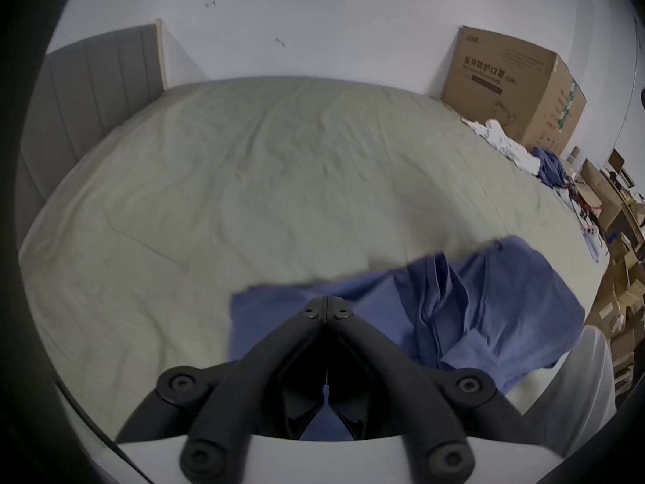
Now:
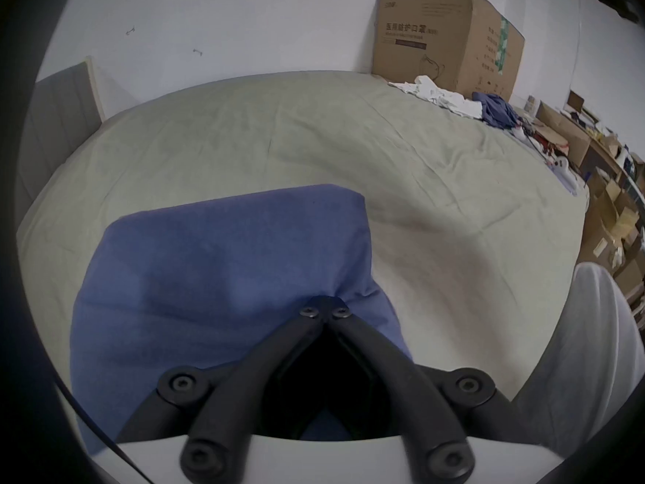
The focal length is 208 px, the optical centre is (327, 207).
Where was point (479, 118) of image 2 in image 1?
[536, 174]
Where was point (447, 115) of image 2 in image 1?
[512, 169]
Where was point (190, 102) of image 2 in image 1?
[278, 98]
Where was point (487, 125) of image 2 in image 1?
[541, 182]
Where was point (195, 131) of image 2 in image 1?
[307, 141]
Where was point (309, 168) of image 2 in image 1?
[432, 219]
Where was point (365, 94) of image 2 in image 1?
[448, 133]
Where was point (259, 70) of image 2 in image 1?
[338, 75]
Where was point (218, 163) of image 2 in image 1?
[352, 193]
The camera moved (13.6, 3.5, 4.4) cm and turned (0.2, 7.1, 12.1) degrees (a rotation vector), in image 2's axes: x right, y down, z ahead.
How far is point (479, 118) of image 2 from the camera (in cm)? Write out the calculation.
Match in image 1: (536, 174)
Lens distortion: too large to triangulate
Depth: about 55.4 cm
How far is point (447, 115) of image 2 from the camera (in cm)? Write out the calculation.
Match in image 1: (512, 169)
Lens distortion: too large to triangulate
Depth: about 50.7 cm
